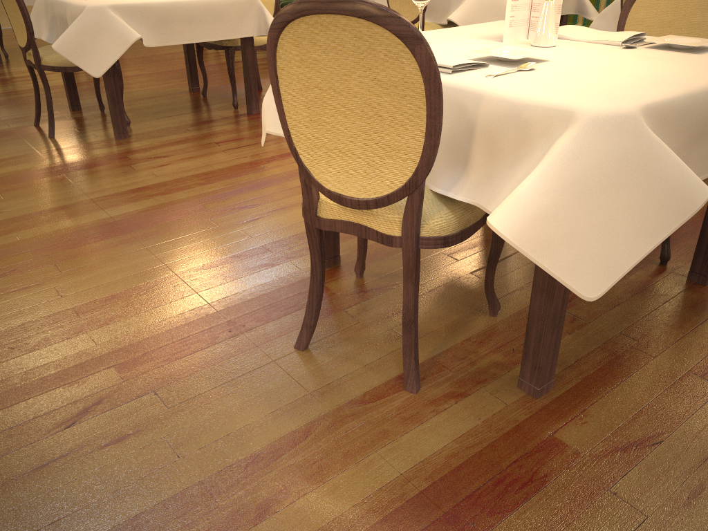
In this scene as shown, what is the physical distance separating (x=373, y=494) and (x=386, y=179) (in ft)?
2.27

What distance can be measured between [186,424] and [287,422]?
0.25 metres

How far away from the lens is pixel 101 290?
2.10 metres

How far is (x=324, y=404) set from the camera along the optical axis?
1568 millimetres

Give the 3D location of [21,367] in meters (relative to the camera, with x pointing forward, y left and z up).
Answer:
(1.72, 0.93, -0.29)

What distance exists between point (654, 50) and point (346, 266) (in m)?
1.19

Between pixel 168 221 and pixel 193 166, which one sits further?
pixel 193 166

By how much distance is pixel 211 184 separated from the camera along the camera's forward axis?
9.82ft

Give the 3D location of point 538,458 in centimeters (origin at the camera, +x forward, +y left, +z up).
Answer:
(140, -42, -44)

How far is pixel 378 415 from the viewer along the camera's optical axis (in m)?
1.53

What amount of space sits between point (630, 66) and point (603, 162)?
21.5 inches

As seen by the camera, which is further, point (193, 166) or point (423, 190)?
point (193, 166)

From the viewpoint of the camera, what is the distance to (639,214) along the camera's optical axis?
121 cm

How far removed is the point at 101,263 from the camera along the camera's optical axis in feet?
7.47

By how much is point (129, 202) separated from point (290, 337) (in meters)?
1.38

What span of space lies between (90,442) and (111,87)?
105 inches

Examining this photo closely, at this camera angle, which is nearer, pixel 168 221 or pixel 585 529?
pixel 585 529

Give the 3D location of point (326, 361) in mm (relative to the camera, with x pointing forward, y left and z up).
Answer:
(1728, 77, -272)

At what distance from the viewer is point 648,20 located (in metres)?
2.36

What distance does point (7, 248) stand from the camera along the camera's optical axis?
2.39 m

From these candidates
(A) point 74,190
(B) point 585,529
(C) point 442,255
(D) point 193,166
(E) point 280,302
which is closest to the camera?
(B) point 585,529

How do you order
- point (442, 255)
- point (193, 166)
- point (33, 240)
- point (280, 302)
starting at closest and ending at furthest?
point (280, 302) → point (442, 255) → point (33, 240) → point (193, 166)

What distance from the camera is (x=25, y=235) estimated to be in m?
2.50
